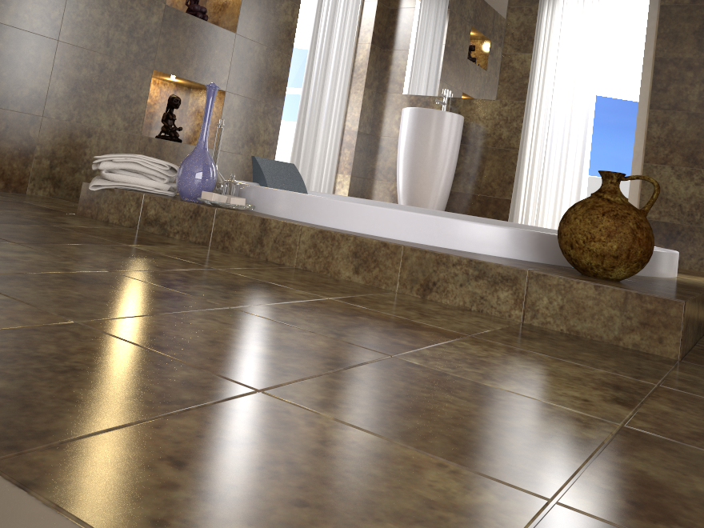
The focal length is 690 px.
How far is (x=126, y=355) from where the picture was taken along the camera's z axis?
892 millimetres

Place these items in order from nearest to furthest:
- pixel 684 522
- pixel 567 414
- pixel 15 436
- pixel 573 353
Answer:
pixel 15 436, pixel 684 522, pixel 567 414, pixel 573 353

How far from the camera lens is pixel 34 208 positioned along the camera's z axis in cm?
251

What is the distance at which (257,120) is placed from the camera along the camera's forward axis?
432cm

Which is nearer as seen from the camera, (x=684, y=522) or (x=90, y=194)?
(x=684, y=522)

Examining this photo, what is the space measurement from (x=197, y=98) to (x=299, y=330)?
128 inches

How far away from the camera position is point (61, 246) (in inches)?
66.6

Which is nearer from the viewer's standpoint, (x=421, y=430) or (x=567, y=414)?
(x=421, y=430)

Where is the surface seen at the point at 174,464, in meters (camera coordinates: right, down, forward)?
(-0.15, 0.16, 0.61)

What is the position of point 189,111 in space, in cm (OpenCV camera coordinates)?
(-101, -93, 416)

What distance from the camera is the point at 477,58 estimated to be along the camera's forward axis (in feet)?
16.6

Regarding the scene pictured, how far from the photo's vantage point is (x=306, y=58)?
5.52 m

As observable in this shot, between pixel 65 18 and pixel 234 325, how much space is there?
2477 millimetres

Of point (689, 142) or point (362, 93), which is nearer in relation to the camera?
point (689, 142)

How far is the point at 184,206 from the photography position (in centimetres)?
227

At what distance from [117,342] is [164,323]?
5.8 inches

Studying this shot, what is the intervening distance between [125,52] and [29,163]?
0.74 metres

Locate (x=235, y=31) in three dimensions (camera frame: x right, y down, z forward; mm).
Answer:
(-704, -1382, 3978)

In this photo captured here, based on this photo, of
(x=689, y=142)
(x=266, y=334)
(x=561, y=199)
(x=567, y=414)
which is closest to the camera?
(x=567, y=414)

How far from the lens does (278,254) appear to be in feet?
6.79

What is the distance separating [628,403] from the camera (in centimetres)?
109

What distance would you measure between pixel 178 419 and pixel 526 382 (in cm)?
59

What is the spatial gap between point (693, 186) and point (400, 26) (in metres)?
2.46
